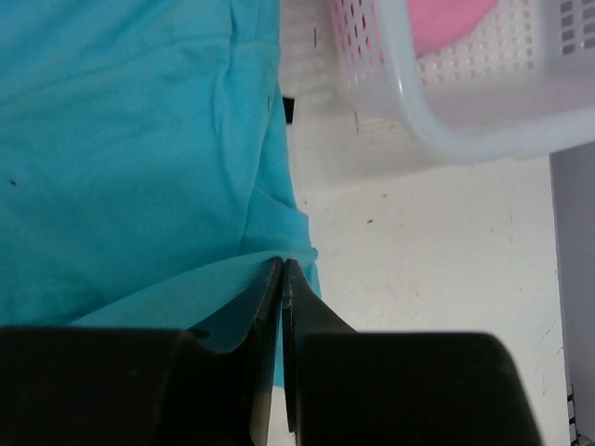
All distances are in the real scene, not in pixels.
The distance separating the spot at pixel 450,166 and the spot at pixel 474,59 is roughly 0.081 metres.
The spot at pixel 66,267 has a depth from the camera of 0.180 metres.
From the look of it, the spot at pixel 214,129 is 0.197 metres from the camera.
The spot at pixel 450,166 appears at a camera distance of 0.281 metres.
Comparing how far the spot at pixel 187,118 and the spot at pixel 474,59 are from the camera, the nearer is the spot at pixel 187,118.
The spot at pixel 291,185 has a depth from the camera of 0.218 metres.
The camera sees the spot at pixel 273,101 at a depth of 0.210 metres.
